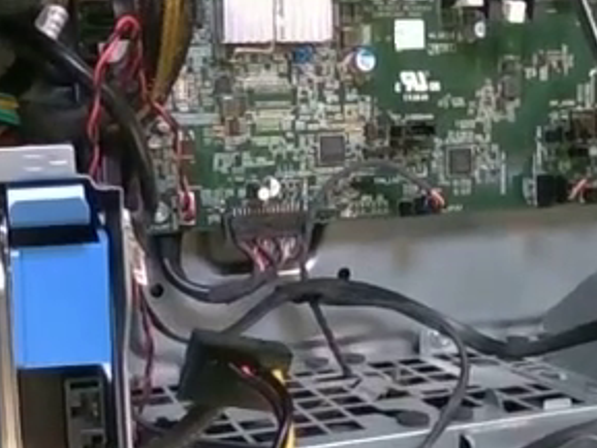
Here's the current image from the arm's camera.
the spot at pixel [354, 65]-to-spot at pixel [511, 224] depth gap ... 2 inches
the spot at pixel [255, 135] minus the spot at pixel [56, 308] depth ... 6 inches
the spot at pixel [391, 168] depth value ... 14 inches
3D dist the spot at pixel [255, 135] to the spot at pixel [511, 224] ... 5 inches
